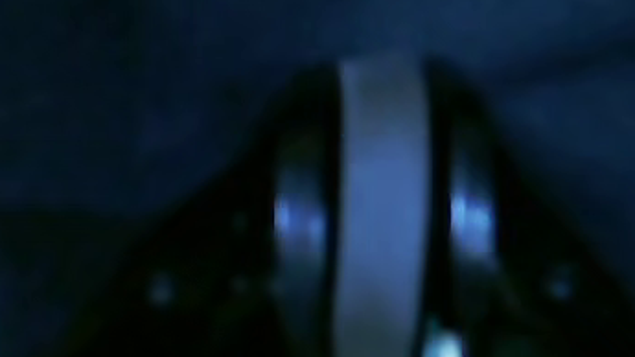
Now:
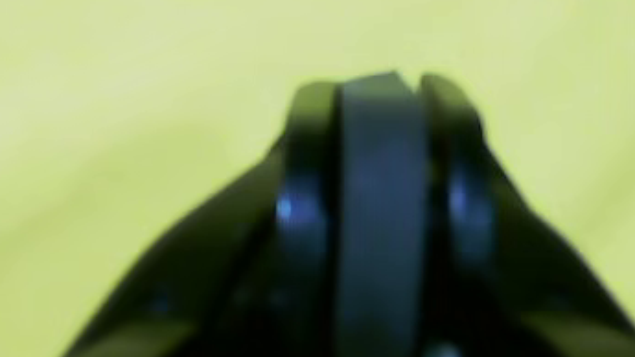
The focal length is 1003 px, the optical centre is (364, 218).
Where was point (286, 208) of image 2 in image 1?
on the gripper
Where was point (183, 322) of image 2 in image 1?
on the gripper
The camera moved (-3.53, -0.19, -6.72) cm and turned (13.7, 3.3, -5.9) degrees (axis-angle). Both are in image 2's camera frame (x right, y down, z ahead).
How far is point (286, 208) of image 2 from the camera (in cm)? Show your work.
Same point in image 1: it moves with the camera, so can't triangulate
Depth ~ 9.7 cm
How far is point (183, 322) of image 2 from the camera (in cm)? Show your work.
Same point in image 1: it moves with the camera, so can't triangulate
Depth ~ 8.6 cm
